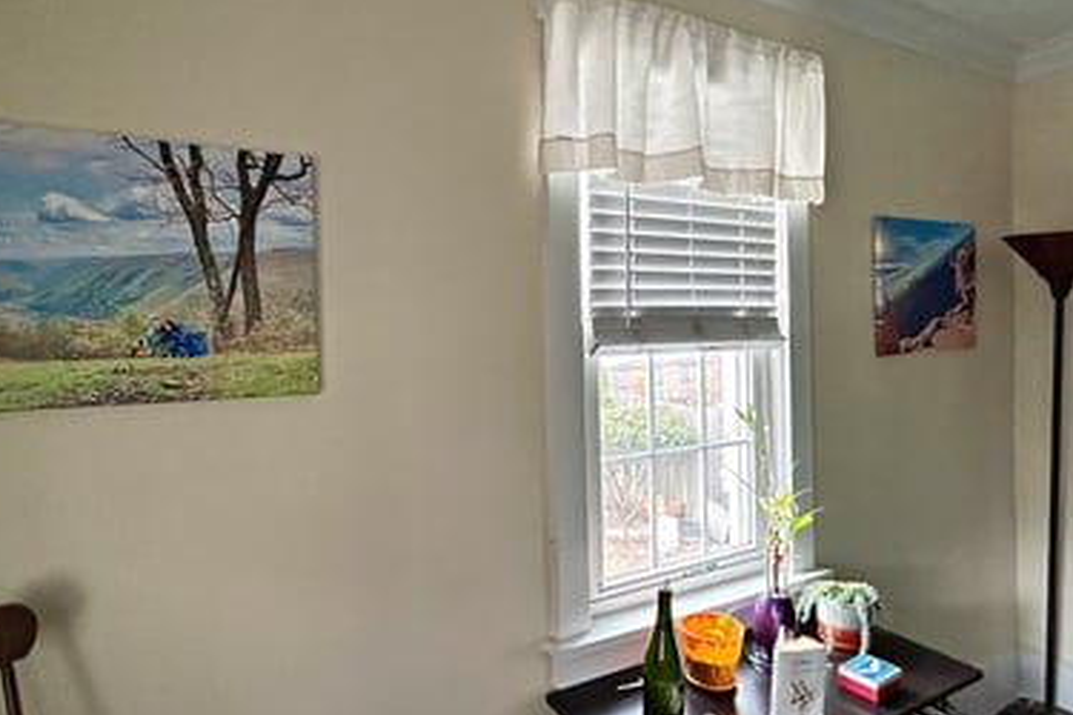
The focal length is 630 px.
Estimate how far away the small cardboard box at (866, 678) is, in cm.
145.8
